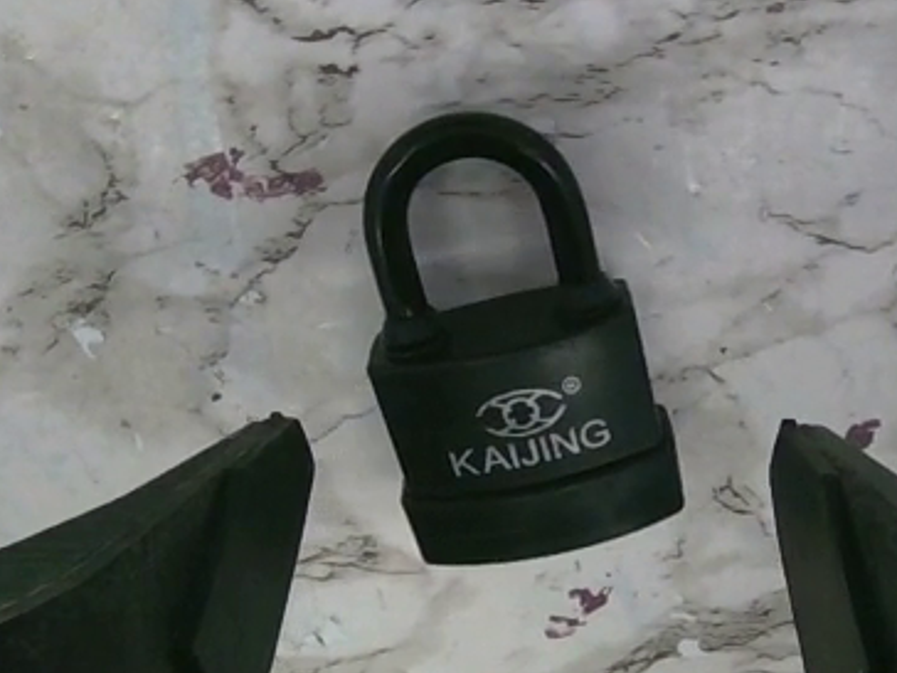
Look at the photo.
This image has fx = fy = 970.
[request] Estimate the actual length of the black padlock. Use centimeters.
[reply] 8.9
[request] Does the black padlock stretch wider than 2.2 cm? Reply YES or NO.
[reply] YES.
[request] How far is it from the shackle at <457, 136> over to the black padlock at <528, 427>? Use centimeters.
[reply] 5.6
